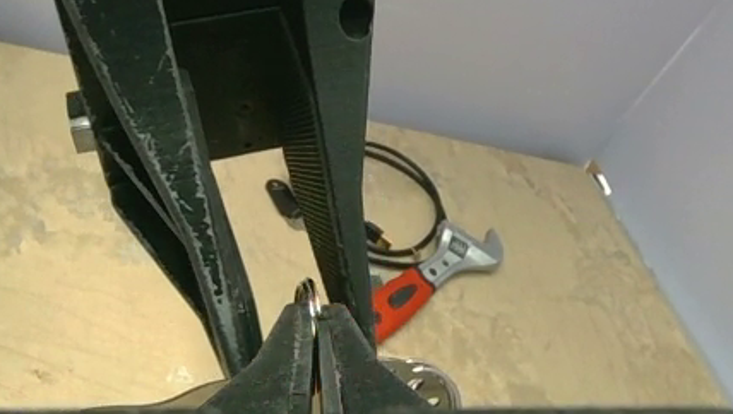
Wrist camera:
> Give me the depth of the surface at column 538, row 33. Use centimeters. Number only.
82.5
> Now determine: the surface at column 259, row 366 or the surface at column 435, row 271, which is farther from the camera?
surface at column 435, row 271
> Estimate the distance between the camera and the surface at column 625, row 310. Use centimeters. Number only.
76.9
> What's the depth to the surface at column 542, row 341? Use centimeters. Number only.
68.1
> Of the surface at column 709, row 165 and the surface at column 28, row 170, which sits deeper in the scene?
surface at column 709, row 165
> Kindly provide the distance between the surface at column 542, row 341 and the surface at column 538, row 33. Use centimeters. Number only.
34.6
